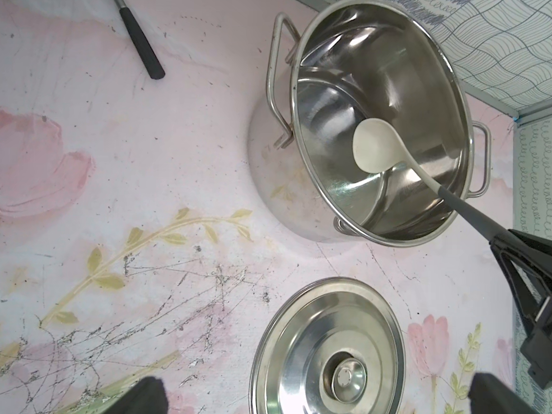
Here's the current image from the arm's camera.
**Question:** What's the depth to the spot at [161, 165]?
**Answer:** About 415 millimetres from the camera.

**Question:** What's the camera depth reading for the spot at [159, 268]?
**Answer:** Around 401 millimetres.

**Question:** Tell me the distance from the camera to the small black-handled hammer at [129, 24].
**Answer:** It's roughly 409 millimetres from the lens.

**Question:** Find the depth of the spot at [159, 179].
**Answer:** Roughly 412 millimetres.

